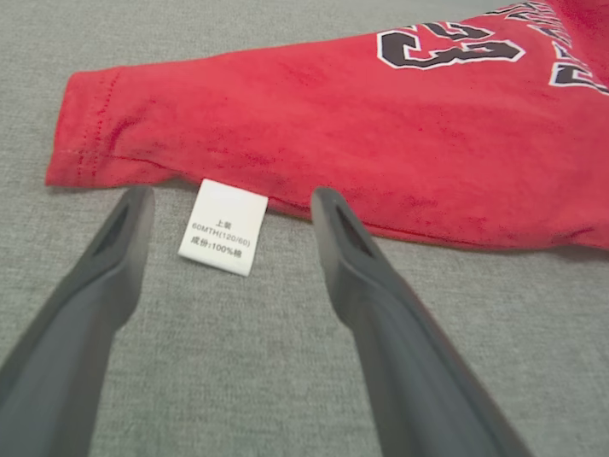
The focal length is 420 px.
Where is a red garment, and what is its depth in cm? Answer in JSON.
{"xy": [533, 125], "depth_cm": 18.9}
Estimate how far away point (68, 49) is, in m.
0.242
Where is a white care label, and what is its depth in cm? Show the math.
Position in the image: (230, 209)
Edge pixels: (212, 266), (237, 188)
Apparent size = sqrt((237 - 212)^2 + (266 - 188)^2) = 82 px
True size ≈ 3.1 cm
Distance from the camera = focal length * true size / apparent size = 420 * 3.1 / 82 = 15.9 cm
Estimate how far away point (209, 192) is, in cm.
16.1
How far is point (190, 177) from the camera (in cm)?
16.7
